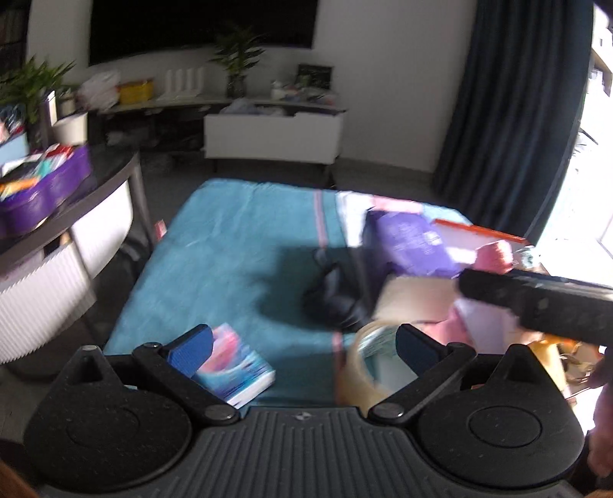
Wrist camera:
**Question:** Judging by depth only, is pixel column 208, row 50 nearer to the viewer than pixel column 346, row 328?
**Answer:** no

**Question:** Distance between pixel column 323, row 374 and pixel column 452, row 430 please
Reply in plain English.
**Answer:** Roughly 8.7 in.

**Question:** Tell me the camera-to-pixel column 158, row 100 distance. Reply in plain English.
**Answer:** Roughly 47.2 in from the viewpoint.

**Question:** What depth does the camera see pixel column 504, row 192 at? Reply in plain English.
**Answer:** About 40.2 in from the camera.

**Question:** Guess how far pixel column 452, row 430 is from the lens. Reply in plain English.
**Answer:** Roughly 1.8 in.

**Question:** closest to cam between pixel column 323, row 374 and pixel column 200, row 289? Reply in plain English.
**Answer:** Should be pixel column 323, row 374.

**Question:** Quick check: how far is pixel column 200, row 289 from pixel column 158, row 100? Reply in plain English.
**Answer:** About 55.5 in, straight-line.

